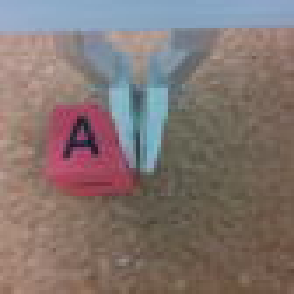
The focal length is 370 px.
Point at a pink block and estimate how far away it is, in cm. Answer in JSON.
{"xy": [85, 159], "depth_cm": 15.8}
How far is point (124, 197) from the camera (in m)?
0.194
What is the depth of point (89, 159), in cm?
15.8
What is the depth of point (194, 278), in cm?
17.5
